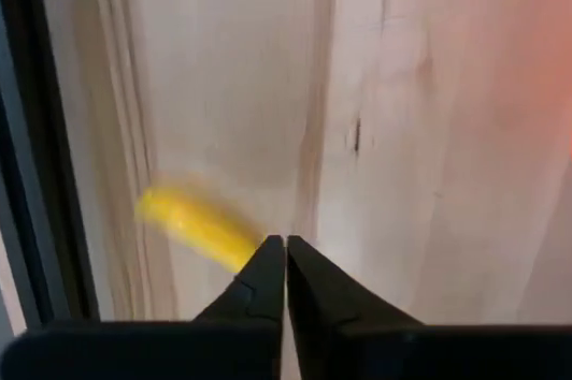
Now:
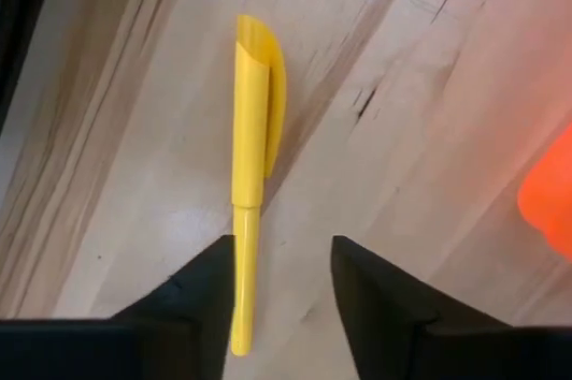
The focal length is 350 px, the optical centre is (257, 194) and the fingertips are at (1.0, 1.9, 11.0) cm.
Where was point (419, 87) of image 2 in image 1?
[405, 96]
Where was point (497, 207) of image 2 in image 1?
out of view
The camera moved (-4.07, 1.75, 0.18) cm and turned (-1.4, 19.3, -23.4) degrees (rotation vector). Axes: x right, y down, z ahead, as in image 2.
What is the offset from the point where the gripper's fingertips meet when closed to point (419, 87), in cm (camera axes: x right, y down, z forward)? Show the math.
Same point in image 1: (405, 96)
Lens distortion: small
With the camera's turn undone = (405, 96) rotated by (1.4, -19.3, 23.4) degrees = (308, 135)
Shift in x = 308 - 419 = -111 px
Pixels from centre = 308 - 257 = 51 px
Depth = (focal length * move right - pixels from centre * move ahead) / shift = (350 * (-4.07) - 51 * 0.18) / (-111) = (-1424.5 - 9.18) / (-111) = -1433.68 / (-111) = 12.9 cm
Right of the camera = (x - centre x) * depth / focal length = (419 - 257) * 12.9 / 350 = 6.0 cm
Down from the camera = (y - centre y) * depth / focal length = (87 - 194) * 12.9 / 350 = -3.9 cm
Offset = (right, down, depth) - fingertips = (6.0, -3.9, 12.9) - (1.0, 1.9, 11.0) = (5.0, -5.8, 1.9) cm
Between the fingers? no
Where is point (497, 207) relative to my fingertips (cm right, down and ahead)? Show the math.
Same point in image 1: out of view, so can't triangulate
Estimated depth ≈ 15.1 cm
Right of the camera ≈ 10.5 cm
Down from the camera ≈ 0.6 cm
Offset = (right, down, depth) - fingertips = (10.5, 0.6, 15.1) - (1.0, 1.9, 11.0) = (9.5, -1.3, 4.1) cm
Between the fingers? no
